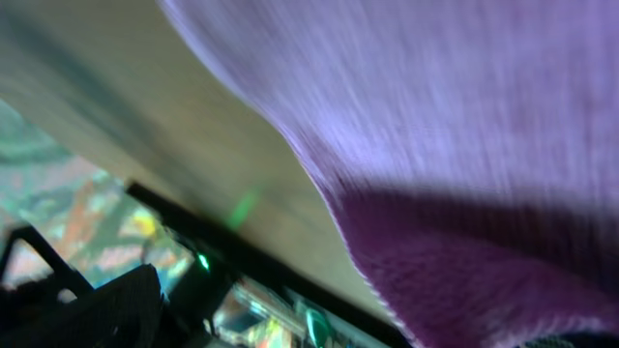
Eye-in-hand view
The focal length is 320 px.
**lateral offset of the cloth located at x=437, y=101 from the gripper fingers?
[a] right 2.4 centimetres
[b] left 2.4 centimetres**
a

**In the picture from the camera on the wrist, what's the up/down difference between the cloth located at x=437, y=101 and the gripper's direction line?
[a] down 5.9 centimetres
[b] up 5.9 centimetres**
b

